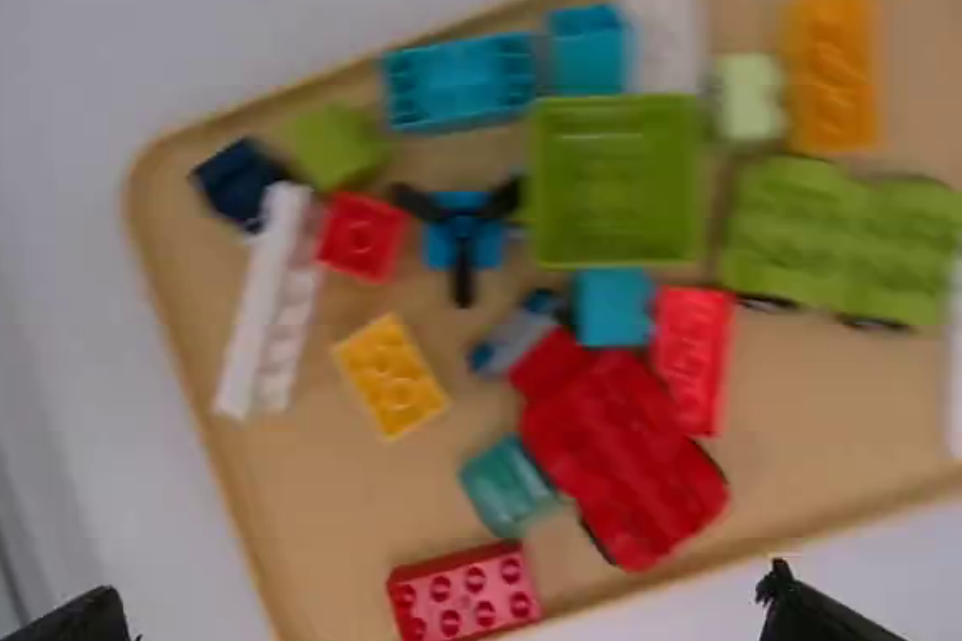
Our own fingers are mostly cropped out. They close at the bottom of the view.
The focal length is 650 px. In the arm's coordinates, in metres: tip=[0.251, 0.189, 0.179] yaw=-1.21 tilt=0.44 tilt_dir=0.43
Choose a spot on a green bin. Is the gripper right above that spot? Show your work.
Green bin: at (614, 177)
Going straight down, the gripper lands at: (460, 448)
Gap right in the image ≈ 0.064 m
Gap up in the image ≈ 0.115 m
Image right, in the arm's axes = (cos(yaw), sin(yaw)) = (cos(-1.21), sin(-1.21)) = (0.353, -0.936)
Image up, in the arm's axes = (-sin(yaw), cos(yaw)) = (0.936, 0.353)
Move = gap right × image right + gap up × image up = 0.064 × (0.353, -0.936) + 0.115 × (0.936, 0.353) = (0.130, -0.019) m
Goal = tip + move = (0.251, 0.189) + (0.130, -0.019) = (0.381, 0.170) m
Distance to move = √(0.130² + (-0.019)²) = 0.131 m
Lined up (within 0.02 m)? 0.131 ≥ 0.02, so no
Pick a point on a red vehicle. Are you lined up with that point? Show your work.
Red vehicle: at (629, 462)
Going straight down, the gripper lands at: (460, 448)
Gap right in the image ≈ 0.070 m
Gap up in the image ≈ -0.002 m
Image right, in the arm's axes = (cos(yaw), sin(yaw)) = (cos(-1.21), sin(-1.21)) = (0.353, -0.936)
Image up, in the arm's axes = (-sin(yaw), cos(yaw)) = (0.936, 0.353)
Move = gap right × image right + gap up × image up = 0.070 × (0.353, -0.936) + (-0.002) × (0.936, 0.353) = (0.023, -0.066) m
Goal = tip + move = (0.251, 0.189) + (0.023, -0.066) = (0.274, 0.123) m
Distance to move = √(0.023² + (-0.066)²) = 0.070 m
Lined up (within 0.02 m)? 0.070 ≥ 0.02, so no
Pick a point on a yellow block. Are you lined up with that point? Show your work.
Yellow block: at (390, 373)
Going straight down, the gripper lands at: (460, 448)
Gap right in the image ≈ -0.030 m
Gap up in the image ≈ 0.036 m
Image right, in the arm's axes = (cos(yaw), sin(yaw)) = (cos(-1.21), sin(-1.21)) = (0.353, -0.936)
Image up, in the arm's axes = (-sin(yaw), cos(yaw)) = (0.936, 0.353)
Move = gap right × image right + gap up × image up = -0.030 × (0.353, -0.936) + 0.036 × (0.936, 0.353) = (0.023, 0.041) m
Goal = tip + move = (0.251, 0.189) + (0.023, 0.041) = (0.274, 0.230) m
Distance to move = √(0.023² + 0.041²) = 0.047 m
Lined up (within 0.02 m)? 0.047 ≥ 0.02, so no
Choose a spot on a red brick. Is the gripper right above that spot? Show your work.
Red brick: at (465, 596)
Going straight down, the gripper lands at: (460, 448)
Gap right in the image ≈ 0.001 m
Gap up in the image ≈ -0.063 m
Image right, in the arm's axes = (cos(yaw), sin(yaw)) = (cos(-1.21), sin(-1.21)) = (0.353, -0.936)
Image up, in the arm's axes = (-sin(yaw), cos(yaw)) = (0.936, 0.353)
Move = gap right × image right + gap up × image up = 0.001 × (0.353, -0.936) + (-0.063) × (0.936, 0.353) = (-0.059, -0.023) m
Goal = tip + move = (0.251, 0.189) + (-0.059, -0.023) = (0.192, 0.166) m
Distance to move = √((-0.059)² + (-0.023)²) = 0.063 m
Lined up (within 0.02 m)? 0.063 ≥ 0.02, so no
